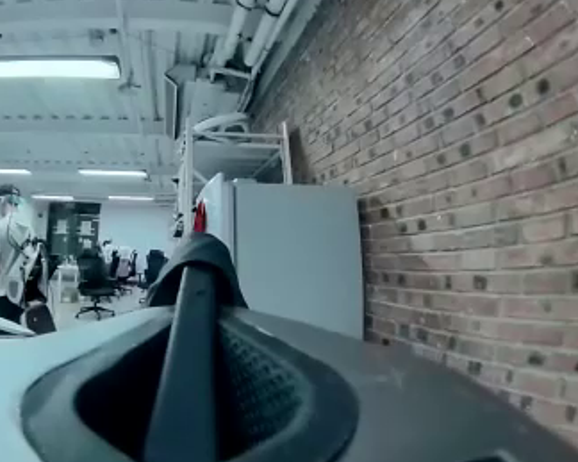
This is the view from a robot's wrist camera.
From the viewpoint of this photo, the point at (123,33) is 1214 millimetres away.
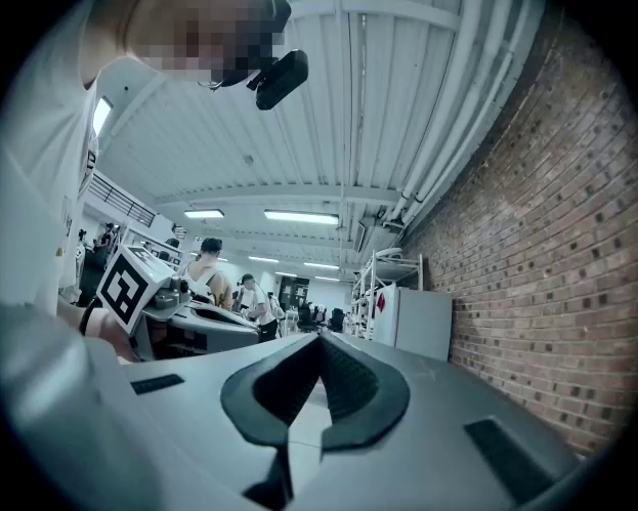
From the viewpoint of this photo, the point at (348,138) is 1407 millimetres away.
